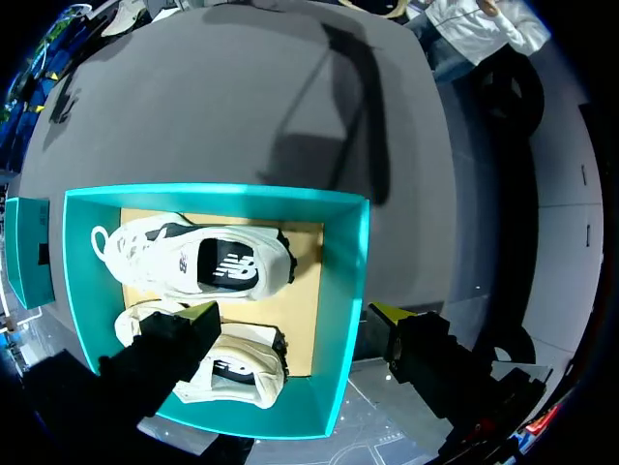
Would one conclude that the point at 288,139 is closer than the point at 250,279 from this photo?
No

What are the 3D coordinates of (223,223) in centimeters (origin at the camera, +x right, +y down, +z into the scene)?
(-11.3, -1.2, 28.0)

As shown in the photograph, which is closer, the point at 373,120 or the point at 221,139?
the point at 221,139

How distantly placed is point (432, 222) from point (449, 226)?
5.1cm

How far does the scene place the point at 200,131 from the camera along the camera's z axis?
0.28 meters

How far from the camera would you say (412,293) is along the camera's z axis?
1.059ft

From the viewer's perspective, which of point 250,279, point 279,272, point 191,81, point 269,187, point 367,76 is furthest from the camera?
point 367,76

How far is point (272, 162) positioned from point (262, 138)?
0.04 metres

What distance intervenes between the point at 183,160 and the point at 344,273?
0.956 ft

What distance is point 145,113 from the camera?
0.26m

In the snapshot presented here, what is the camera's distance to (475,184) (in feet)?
4.04

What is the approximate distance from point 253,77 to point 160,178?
241 mm

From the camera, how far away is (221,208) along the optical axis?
222 mm

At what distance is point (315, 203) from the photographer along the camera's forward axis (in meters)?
0.17

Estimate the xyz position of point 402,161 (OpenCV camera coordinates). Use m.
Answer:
(0.177, -0.124, 0.316)

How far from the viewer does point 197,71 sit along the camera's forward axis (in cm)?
27.1

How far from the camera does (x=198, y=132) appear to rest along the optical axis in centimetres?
27.7

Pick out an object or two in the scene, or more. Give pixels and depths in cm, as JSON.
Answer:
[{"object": "box wall", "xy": [343, 291], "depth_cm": 19.2}]
